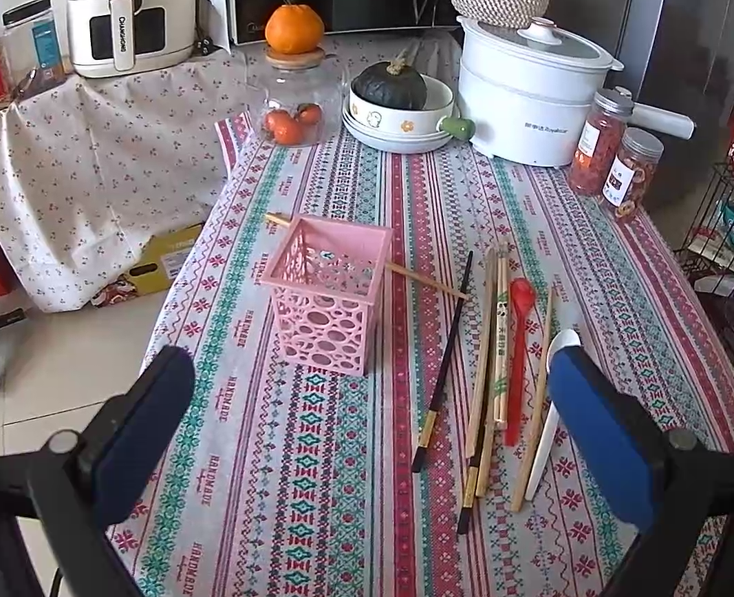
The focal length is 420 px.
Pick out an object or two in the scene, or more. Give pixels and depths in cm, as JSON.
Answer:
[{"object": "white spoon", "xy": [546, 447], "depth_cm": 29.1}, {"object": "red spoon", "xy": [519, 348], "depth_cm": 36.6}, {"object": "pink basket", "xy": [331, 303], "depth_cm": 27.7}]

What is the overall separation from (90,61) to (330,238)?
55.3cm

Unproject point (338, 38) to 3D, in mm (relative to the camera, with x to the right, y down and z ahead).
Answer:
(-52, -454, 646)

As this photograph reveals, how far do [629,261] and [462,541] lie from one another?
38.3cm

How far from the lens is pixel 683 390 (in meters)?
0.321

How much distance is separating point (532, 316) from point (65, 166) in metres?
0.734

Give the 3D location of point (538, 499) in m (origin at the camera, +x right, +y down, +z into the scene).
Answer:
(0.124, 0.154, 0.271)

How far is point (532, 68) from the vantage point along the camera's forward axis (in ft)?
1.456

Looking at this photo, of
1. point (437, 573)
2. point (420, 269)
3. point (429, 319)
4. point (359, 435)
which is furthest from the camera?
point (420, 269)

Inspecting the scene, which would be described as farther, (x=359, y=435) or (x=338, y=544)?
(x=359, y=435)

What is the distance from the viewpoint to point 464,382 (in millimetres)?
343

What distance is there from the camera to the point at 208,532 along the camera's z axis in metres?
0.245

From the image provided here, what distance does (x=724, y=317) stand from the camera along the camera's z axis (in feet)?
1.630

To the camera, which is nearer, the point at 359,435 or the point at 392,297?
the point at 359,435

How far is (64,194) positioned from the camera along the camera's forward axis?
581 mm

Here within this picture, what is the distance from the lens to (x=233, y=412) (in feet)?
1.023

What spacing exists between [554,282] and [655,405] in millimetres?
172

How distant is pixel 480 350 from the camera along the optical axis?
35.9cm
